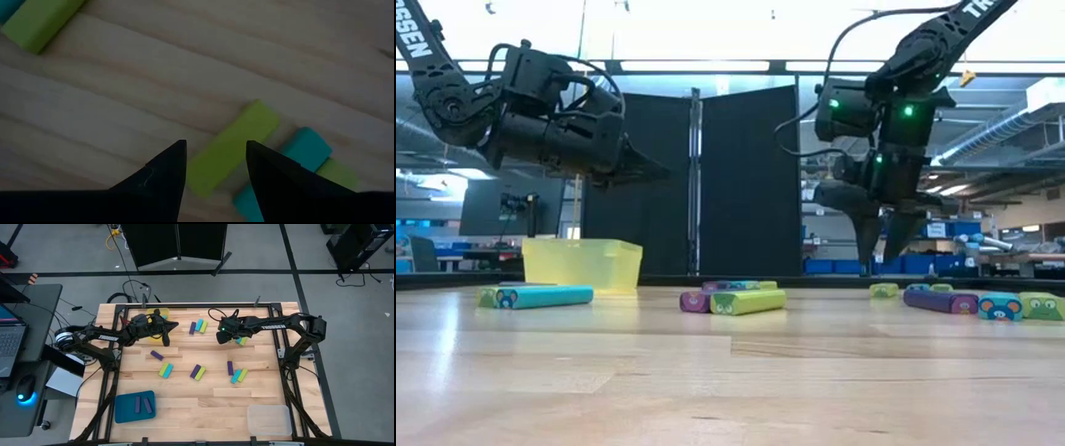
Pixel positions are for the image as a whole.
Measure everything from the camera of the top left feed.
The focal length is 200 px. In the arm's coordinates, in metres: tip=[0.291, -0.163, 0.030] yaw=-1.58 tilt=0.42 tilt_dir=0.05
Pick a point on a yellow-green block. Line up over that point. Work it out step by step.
Yellow-green block: pixel (232, 148)
Where the gripper would land: (214, 141)
Gap right in the image ≈ 0.012 m
Gap up in the image ≈ -0.004 m
Image right, in the arm's axes = (cos(yaw), sin(yaw)) = (cos(-1.58), sin(-1.58)) = (-0.009, -1.000)
Image up, in the arm's axes = (-sin(yaw), cos(yaw)) = (1.000, -0.009)
Move = gap right × image right + gap up × image up = 0.012 × (-0.009, -1.000) + (-0.004) × (1.000, -0.009) = (-0.004, -0.012) m
New position = tip + move = (0.291, -0.163) + (-0.004, -0.012) = (0.287, -0.175) m
Length of the move = √((-0.004)² + (-0.012)²) = 0.013 m
Lined up to begin with (within 0.02 m)? 0.013 < 0.02, so yes
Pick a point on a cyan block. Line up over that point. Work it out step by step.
Cyan block: pixel (306, 148)
Where the gripper would land: (214, 141)
Gap right in the image ≈ 0.061 m
Gap up in the image ≈ -0.003 m
Image right, in the arm's axes = (cos(yaw), sin(yaw)) = (cos(-1.58), sin(-1.58)) = (-0.009, -1.000)
Image up, in the arm's axes = (-sin(yaw), cos(yaw)) = (1.000, -0.009)
Move = gap right × image right + gap up × image up = 0.061 × (-0.009, -1.000) + (-0.003) × (1.000, -0.009) = (-0.004, -0.061) m
New position = tip + move = (0.291, -0.163) + (-0.004, -0.061) = (0.287, -0.224) m
Length of the move = √((-0.004)² + (-0.061)²) = 0.061 m
Lined up to begin with (within 0.02 m)? 0.061 ≥ 0.02, so no
